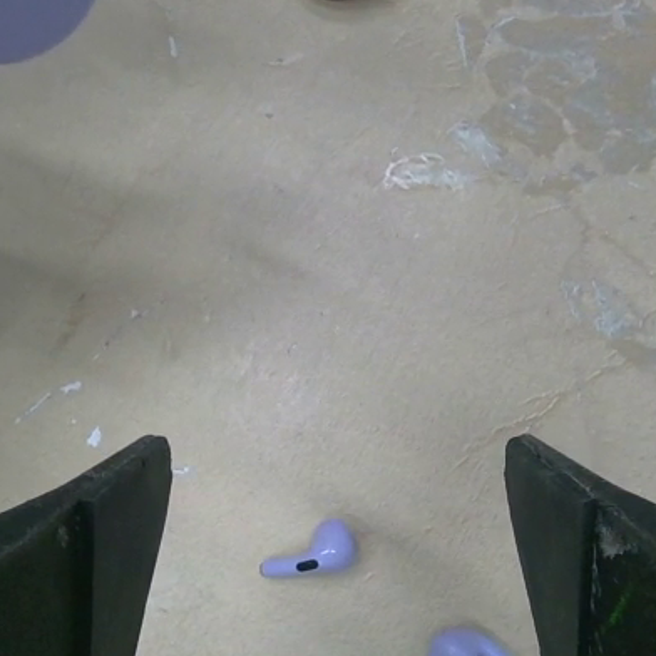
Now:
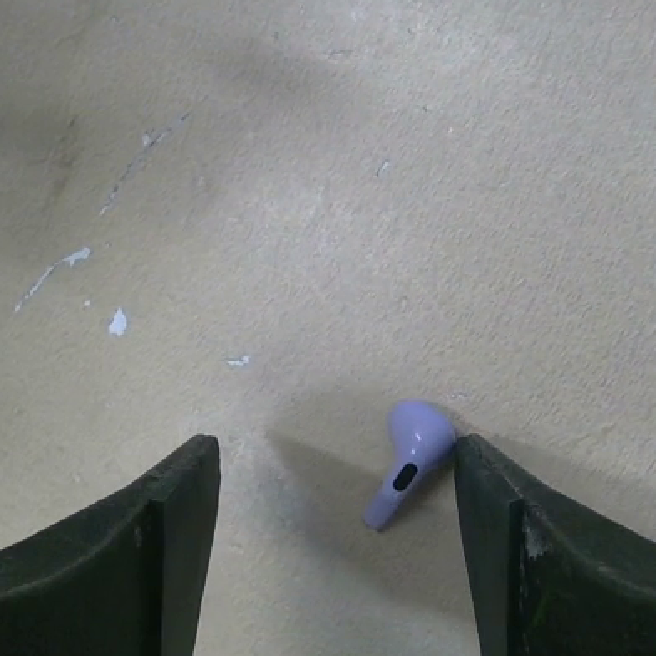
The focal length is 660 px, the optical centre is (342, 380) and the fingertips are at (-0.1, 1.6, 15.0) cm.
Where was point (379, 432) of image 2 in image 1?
[276, 526]
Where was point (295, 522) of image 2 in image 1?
[210, 593]
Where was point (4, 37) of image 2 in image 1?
[41, 236]
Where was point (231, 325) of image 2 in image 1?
[179, 444]
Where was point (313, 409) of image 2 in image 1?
[231, 507]
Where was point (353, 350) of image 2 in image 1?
[263, 467]
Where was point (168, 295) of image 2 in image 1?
[135, 420]
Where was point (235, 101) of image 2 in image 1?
[198, 295]
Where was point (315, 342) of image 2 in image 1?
[237, 460]
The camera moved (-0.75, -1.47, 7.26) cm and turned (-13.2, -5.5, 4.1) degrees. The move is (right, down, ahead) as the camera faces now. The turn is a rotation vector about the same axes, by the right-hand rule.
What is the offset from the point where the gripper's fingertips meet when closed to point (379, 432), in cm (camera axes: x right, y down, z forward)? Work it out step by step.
Match in image 1: (276, 526)
Lens distortion: small
Corrected for the turn = (276, 526) rotated by (13.2, 5.5, -4.1) degrees = (346, 373)
Shift in y = 373 − 432 = -59 px
Pixels from centre = 373 − 380 = -7 px
Depth = (focal length × move down − pixels from centre × move ahead) ÷ shift = (660 × (-1.47) − (-7) × 7.26) ÷ (-59) = (-970.2 − (-50.82)) ÷ (-59) = -919.38 ÷ (-59) = 15.6 cm
Right of the camera = (x − centre x) × depth ÷ focal length = (379 − 342) × 15.6 ÷ 660 = 0.9 cm
Down from the camera = (y − centre y) × depth ÷ focal length = (432 − 380) × 15.6 ÷ 660 = 1.2 cm
Offset = (right, down, depth) − fingertips = (0.9, 1.2, 15.6) − (-0.1, 1.6, 15.0) = (1.0, -0.4, 0.6) cm
Would the fingertips close on that exact spot? maybe
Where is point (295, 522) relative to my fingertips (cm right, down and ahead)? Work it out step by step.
Match in image 1: (210, 593)
Lens distortion: small
Corrected for the turn = (210, 593) rotated by (13.2, 5.5, -4.1) degrees = (289, 438)
Shift in y = 438 − 522 = -84 px
Pixels from centre = 438 − 380 = 58 px
Depth = (focal length × move down − pixels from centre × move ahead) ÷ shift = (660 × (-1.47) − 58 × 7.26) ÷ (-84) = (-970.2 − 421.08) ÷ (-84) = -1391.28 ÷ (-84) = 16.6 cm
Right of the camera = (x − centre x) × depth ÷ focal length = (295 − 342) × 16.6 ÷ 660 = -1.2 cm
Down from the camera = (y − centre y) × depth ÷ focal length = (522 − 380) × 16.6 ÷ 660 = 3.6 cm
Offset = (right, down, depth) − fingertips = (-1.2, 3.6, 16.6) − (-0.1, 1.6, 15.0) = (-1.1, 2.0, 1.6) cm
Would the fingertips close on that exact spot? no
